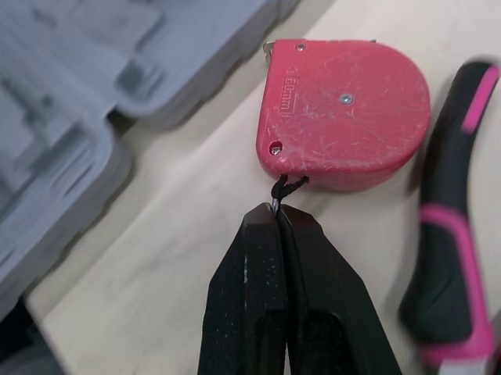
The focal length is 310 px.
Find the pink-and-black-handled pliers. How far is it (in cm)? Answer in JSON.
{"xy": [447, 249], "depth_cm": 9.1}
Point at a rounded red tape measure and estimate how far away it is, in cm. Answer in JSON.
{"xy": [344, 116], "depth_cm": 10.1}
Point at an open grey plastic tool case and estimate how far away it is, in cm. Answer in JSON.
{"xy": [71, 116], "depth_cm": 13.3}
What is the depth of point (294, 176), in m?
0.104
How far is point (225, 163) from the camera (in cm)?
12.9
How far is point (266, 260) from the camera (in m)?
0.066
